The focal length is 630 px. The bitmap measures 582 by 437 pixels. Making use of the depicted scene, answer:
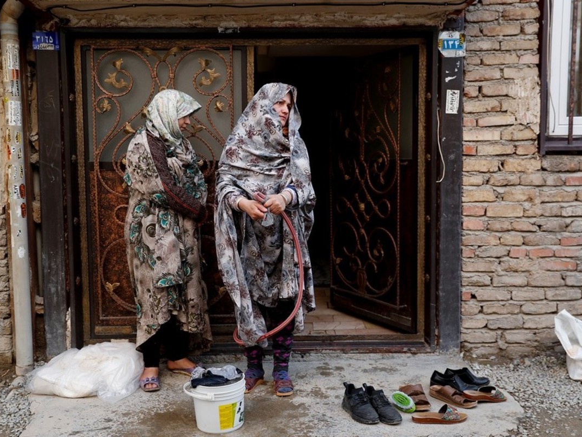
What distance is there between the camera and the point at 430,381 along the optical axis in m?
4.17

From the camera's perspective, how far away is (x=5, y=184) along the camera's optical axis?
4316 mm

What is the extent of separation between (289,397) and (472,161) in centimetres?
208

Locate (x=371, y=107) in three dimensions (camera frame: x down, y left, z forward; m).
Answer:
(-0.90, -0.66, 5.12)

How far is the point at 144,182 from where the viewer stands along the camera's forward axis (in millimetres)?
3814

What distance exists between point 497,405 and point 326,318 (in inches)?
76.7

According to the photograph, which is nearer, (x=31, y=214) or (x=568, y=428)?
(x=568, y=428)

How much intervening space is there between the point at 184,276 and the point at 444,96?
220 centimetres

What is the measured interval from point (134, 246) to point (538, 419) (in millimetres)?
2679

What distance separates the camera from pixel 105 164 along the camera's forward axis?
4.48 meters

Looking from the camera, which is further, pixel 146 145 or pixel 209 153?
pixel 209 153

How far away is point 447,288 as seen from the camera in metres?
4.58

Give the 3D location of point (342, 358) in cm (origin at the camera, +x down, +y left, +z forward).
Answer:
(103, -38, 465)

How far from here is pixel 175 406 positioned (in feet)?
12.7

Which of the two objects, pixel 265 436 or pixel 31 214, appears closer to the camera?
pixel 265 436

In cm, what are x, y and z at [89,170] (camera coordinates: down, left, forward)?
(-35, 145, 449)

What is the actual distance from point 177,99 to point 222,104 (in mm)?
587

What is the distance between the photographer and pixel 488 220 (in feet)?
14.9

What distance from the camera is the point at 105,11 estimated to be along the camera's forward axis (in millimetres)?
4114

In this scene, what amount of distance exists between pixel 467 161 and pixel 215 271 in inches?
78.2

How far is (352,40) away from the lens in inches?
178
